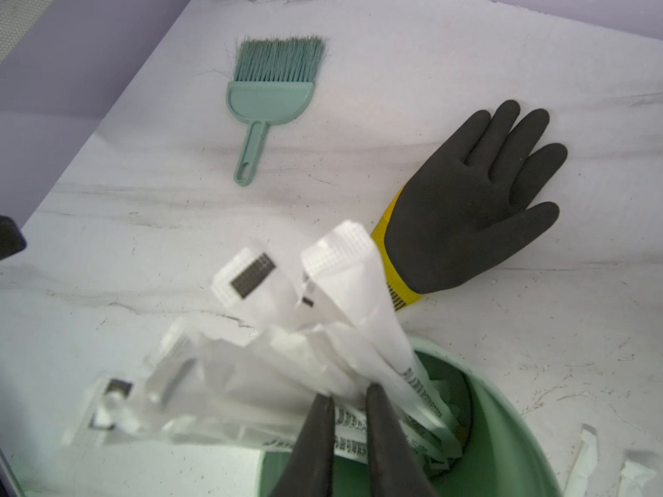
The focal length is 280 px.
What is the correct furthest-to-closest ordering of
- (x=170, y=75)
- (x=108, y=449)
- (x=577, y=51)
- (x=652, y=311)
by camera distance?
(x=170, y=75), (x=108, y=449), (x=577, y=51), (x=652, y=311)

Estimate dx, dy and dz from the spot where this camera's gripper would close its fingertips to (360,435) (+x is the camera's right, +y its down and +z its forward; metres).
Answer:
(0.004, 0.012, 0.002)

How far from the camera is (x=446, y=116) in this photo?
288mm

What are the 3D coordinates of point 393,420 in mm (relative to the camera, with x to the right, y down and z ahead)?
(17, 44, 77)

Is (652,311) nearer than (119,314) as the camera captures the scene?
Yes

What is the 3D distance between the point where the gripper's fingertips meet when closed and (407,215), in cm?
18.7

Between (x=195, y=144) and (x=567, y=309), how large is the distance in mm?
438

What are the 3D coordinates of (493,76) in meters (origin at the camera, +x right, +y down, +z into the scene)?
(0.173, -0.171, 0.283)

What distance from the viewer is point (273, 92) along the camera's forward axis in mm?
351

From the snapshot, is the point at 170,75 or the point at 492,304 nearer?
the point at 492,304

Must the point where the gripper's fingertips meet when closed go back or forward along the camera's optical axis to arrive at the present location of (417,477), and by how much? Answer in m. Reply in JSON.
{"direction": "back", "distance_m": 0.036}

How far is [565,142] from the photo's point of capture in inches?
9.80

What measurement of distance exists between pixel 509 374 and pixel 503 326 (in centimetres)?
3.5

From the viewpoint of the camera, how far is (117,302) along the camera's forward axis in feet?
1.137

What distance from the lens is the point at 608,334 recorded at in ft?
0.685

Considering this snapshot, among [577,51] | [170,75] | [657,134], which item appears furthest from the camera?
[170,75]

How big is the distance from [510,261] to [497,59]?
20.7 centimetres

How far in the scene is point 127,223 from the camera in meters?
0.373

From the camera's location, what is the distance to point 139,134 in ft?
1.337

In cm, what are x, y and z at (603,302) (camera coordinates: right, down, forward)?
(22.1, 4.1, 21.4)

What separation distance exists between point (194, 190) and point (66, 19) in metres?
0.277

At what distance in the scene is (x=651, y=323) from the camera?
20.3 cm

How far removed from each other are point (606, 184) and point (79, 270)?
587 millimetres

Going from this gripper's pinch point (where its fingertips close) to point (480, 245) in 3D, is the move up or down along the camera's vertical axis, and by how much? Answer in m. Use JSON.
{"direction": "up", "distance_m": 0.051}

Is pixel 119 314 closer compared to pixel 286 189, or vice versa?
pixel 286 189

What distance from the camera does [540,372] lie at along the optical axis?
21.6 centimetres

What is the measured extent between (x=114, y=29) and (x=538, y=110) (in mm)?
560
